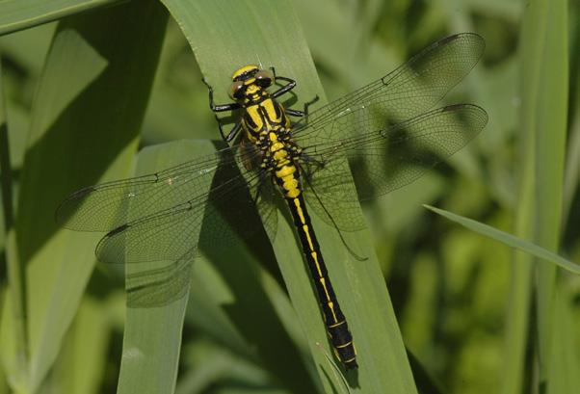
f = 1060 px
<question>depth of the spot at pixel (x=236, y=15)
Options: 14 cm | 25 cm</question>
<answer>14 cm</answer>
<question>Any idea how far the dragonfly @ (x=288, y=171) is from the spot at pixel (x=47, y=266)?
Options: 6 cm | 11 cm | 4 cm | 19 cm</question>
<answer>4 cm</answer>
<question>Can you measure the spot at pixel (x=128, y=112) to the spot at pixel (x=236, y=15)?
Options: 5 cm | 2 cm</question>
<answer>2 cm</answer>
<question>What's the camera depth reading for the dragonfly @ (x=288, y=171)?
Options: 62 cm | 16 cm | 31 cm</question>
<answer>16 cm</answer>
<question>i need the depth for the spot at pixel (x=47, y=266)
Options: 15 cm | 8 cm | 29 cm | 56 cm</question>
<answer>15 cm</answer>
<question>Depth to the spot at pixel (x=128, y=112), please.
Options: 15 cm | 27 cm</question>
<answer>15 cm</answer>
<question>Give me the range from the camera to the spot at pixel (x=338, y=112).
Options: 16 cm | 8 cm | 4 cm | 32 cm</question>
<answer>16 cm</answer>
